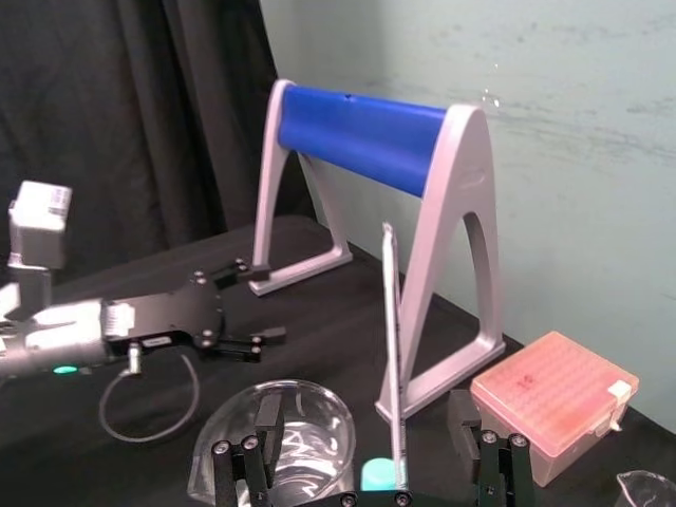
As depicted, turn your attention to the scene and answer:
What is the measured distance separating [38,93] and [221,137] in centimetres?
48.6

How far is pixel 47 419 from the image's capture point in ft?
1.390

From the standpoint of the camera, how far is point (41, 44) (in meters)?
0.936

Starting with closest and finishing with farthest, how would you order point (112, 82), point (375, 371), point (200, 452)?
point (200, 452) → point (375, 371) → point (112, 82)

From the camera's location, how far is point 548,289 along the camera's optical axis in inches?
29.16

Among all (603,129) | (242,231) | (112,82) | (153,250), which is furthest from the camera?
(153,250)

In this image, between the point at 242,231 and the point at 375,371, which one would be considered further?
the point at 242,231

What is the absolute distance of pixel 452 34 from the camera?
0.721 meters

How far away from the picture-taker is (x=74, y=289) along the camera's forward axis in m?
0.634

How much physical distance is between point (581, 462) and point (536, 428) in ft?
0.238

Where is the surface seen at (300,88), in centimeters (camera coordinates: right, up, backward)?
(-4.8, 19.7, -47.4)

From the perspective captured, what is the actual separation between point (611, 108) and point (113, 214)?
1.138m

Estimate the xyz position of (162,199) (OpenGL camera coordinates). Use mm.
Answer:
(-452, 153, -1039)

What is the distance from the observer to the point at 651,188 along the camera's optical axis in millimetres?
548

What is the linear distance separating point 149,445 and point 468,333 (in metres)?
0.362

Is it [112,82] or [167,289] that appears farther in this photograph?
[112,82]

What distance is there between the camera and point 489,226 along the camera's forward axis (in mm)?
356

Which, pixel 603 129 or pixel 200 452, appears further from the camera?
pixel 603 129

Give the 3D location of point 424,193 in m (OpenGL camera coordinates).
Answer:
(0.063, 0.051, -0.323)

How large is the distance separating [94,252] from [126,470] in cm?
96.7

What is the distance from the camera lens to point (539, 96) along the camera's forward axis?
24.84 inches

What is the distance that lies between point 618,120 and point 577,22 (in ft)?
0.470

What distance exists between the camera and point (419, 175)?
331 millimetres
